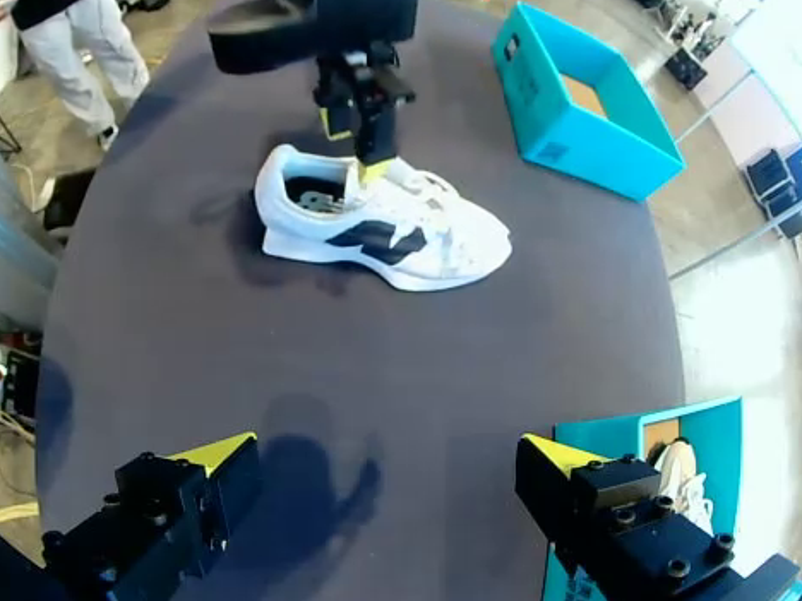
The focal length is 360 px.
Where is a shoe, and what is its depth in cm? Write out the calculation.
Location: (406, 226)
Edge pixels: (370, 267), (398, 159)
Span in the image = sqrt((398 - 370)^2 + (267 - 159)^2) = 112 px
Actual span ≈ 11.6 cm
Distance from the camera = focal length * actual span / span in the image = 360 * 11.6 / 112 = 37.3 cm
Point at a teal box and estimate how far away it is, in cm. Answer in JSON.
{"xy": [624, 153], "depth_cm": 46.1}
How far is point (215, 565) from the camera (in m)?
0.274
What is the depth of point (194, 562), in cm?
6.1
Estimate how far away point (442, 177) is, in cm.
47.2
